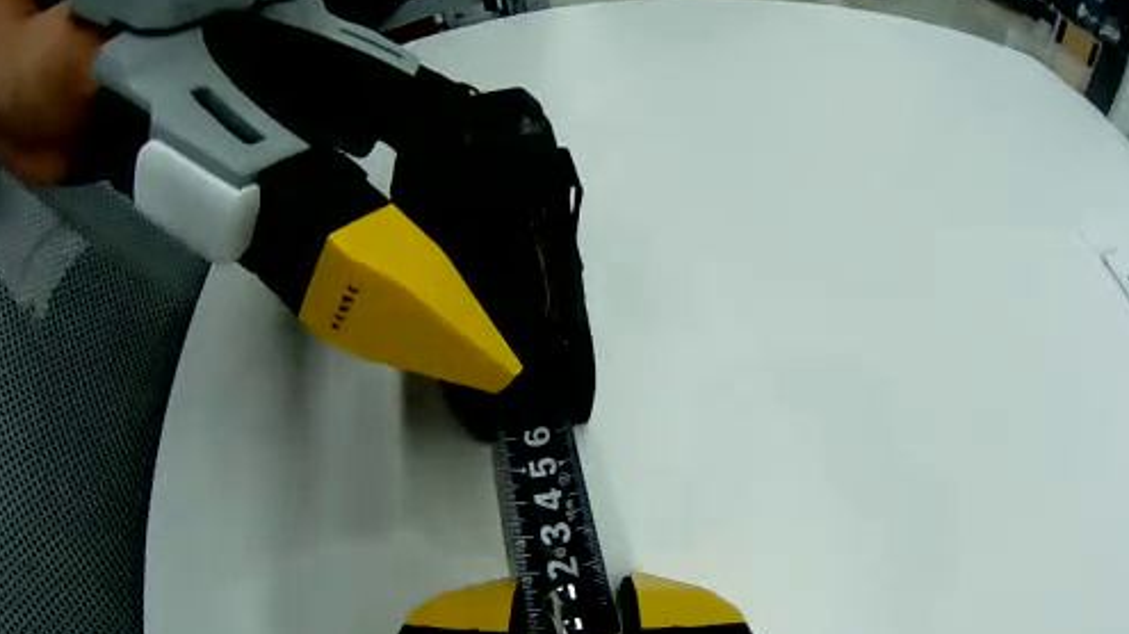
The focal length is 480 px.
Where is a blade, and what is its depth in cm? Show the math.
Location: (553, 523)
Edges: (510, 545), (593, 529)
Size in the image = sqrt((593 - 510)**2 + (545 - 529)**2) = 85 px
True size ~ 2.2 cm
Depth = focal length * true size / size in the image = 480 * 2.2 / 85 = 12.4 cm
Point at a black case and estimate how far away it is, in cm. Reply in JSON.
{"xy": [507, 208], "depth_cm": 11.3}
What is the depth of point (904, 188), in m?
0.211
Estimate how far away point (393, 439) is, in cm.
15.6
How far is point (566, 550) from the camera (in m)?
0.115
